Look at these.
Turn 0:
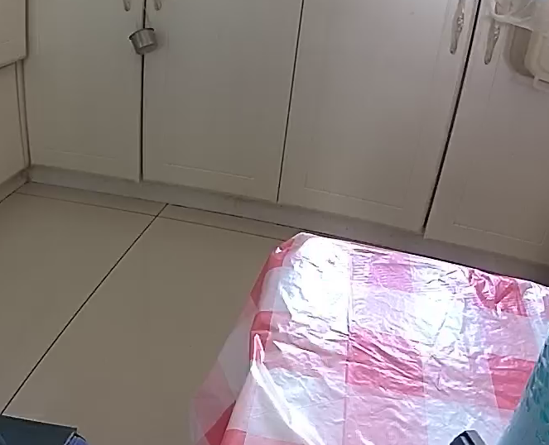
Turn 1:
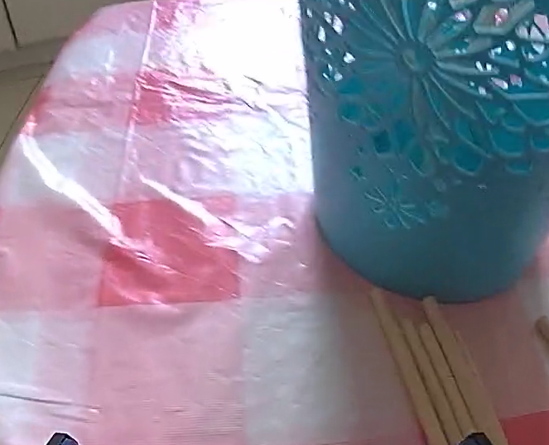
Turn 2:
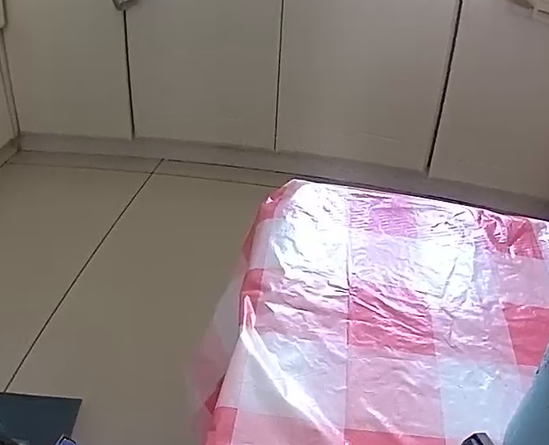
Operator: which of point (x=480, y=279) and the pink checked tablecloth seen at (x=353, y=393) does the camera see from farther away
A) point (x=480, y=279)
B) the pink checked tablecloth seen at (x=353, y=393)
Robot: A) point (x=480, y=279)
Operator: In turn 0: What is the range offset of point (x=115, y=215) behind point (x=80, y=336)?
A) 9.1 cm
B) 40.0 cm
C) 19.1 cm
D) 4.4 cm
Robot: B) 40.0 cm
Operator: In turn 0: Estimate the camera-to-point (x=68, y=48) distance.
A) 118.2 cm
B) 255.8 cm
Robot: A) 118.2 cm
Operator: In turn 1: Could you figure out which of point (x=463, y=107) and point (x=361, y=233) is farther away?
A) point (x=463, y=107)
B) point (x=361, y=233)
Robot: B) point (x=361, y=233)
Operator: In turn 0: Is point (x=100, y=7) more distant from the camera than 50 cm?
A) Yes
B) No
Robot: A) Yes
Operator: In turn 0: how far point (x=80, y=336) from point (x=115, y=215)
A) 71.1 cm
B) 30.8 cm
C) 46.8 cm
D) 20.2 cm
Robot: C) 46.8 cm
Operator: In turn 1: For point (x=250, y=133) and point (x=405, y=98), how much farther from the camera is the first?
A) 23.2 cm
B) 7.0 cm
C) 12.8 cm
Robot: C) 12.8 cm
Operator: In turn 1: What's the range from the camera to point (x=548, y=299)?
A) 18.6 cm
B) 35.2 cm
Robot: A) 18.6 cm
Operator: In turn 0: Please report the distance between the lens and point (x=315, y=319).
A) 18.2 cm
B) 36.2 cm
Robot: B) 36.2 cm
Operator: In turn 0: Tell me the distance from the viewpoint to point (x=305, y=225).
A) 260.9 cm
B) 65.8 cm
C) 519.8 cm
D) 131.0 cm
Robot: D) 131.0 cm
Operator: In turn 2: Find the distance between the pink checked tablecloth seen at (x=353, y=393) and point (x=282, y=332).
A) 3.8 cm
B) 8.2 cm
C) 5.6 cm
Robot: C) 5.6 cm
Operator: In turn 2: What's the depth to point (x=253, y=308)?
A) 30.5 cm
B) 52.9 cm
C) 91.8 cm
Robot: A) 30.5 cm
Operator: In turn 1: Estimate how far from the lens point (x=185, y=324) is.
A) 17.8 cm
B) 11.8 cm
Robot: A) 17.8 cm
